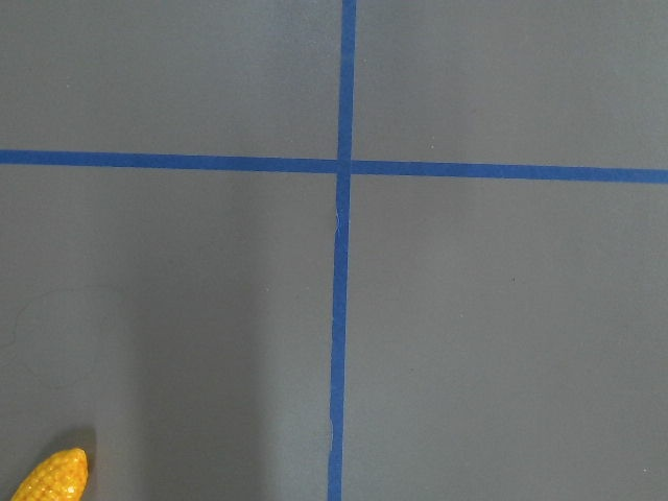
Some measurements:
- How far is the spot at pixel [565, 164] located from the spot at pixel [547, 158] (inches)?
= 0.5
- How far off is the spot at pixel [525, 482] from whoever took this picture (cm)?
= 34.9
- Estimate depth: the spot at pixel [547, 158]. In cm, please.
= 35.0
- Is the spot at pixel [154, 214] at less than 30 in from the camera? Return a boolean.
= true
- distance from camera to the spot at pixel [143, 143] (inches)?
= 13.5
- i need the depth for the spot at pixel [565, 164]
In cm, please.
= 35.1
